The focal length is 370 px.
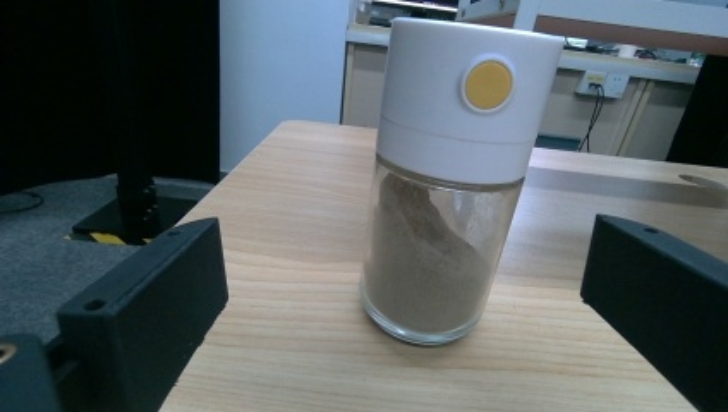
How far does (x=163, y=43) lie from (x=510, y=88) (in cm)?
138.1

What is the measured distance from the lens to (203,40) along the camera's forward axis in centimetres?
120.3

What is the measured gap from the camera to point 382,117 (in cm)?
14.8

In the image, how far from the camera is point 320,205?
0.989ft

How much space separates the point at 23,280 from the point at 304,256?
118.3 centimetres

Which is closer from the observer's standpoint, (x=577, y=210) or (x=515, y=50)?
(x=515, y=50)

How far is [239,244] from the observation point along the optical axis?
0.770 feet

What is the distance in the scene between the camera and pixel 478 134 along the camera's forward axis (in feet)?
0.416

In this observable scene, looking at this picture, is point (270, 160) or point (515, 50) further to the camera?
point (270, 160)

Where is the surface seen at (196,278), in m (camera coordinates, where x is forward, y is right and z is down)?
(0.077, -0.035, 0.015)

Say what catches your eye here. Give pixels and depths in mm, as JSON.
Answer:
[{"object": "jar", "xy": [447, 181], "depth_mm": 135}]

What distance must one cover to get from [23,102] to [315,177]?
1.281 metres

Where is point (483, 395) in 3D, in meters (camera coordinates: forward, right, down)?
(0.151, 0.049, 0.077)

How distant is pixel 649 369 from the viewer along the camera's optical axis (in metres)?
0.174

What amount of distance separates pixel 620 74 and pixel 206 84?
1533 millimetres

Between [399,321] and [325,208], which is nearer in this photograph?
[399,321]

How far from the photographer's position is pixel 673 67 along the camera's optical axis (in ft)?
4.640

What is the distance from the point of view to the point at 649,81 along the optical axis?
145.2 centimetres
